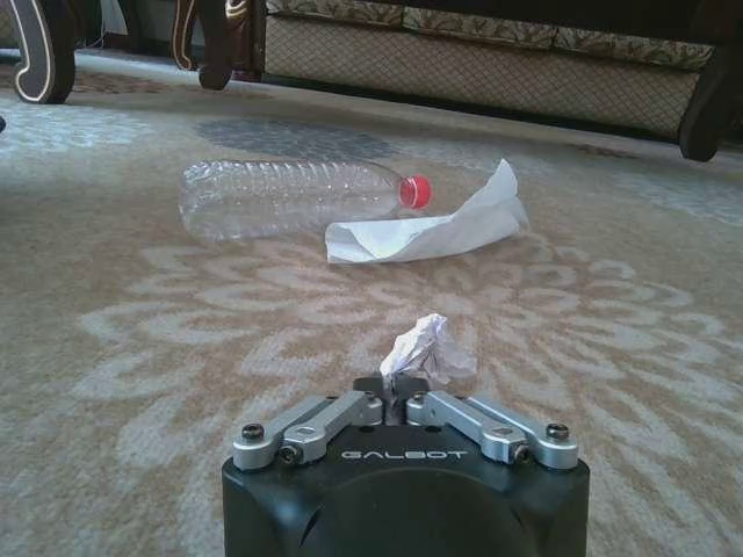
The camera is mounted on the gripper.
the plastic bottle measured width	59 mm
